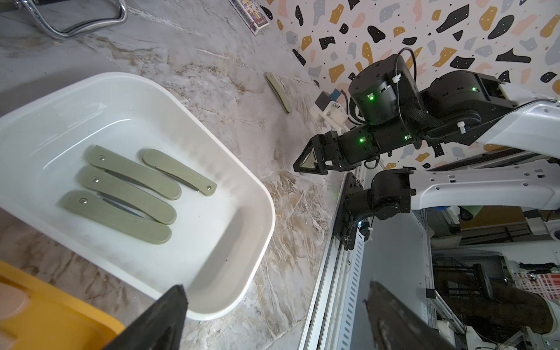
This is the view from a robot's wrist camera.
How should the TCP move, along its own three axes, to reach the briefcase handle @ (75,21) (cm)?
Go 24.9 cm left, 14.4 cm up and 24.0 cm forward.
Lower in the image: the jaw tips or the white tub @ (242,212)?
The jaw tips are lower in the image.
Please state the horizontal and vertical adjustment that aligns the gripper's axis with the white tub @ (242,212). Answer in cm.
Aligning the claw with the white tub @ (242,212) in the end effector's frame takes 5.2 cm left and 8.8 cm down.
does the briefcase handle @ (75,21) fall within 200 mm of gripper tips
nope
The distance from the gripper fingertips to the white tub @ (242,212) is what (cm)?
Something like 21.4 cm.
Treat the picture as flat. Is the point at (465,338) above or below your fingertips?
The point at (465,338) appears below the fingertips in the picture.
